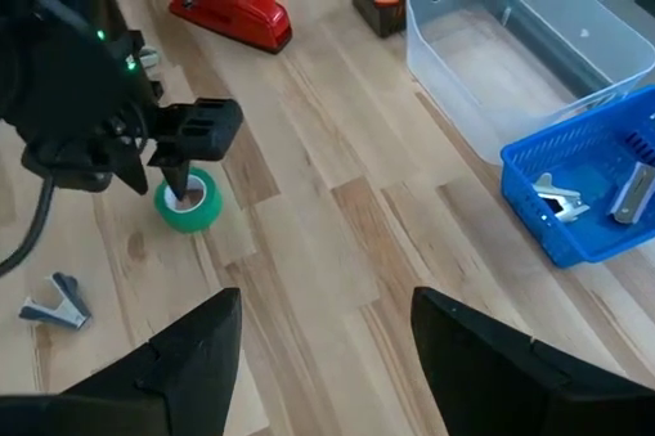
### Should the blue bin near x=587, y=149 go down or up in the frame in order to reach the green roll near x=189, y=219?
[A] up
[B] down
B

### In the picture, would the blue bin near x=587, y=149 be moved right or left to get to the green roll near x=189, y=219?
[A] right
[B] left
B

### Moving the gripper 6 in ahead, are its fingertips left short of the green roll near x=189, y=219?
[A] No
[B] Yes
B

